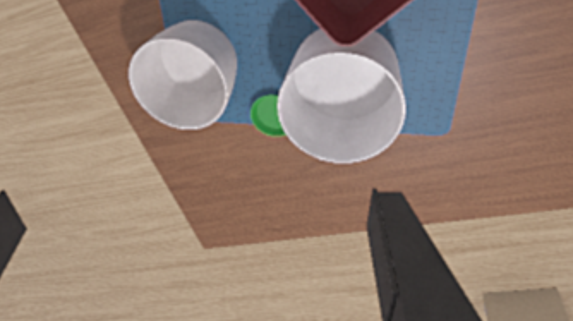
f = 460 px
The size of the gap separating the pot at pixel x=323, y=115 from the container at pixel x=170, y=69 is 62 mm.
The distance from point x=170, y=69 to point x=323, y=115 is 211 mm.
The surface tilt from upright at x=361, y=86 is 90°.
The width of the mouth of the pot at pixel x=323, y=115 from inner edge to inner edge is 135 mm.
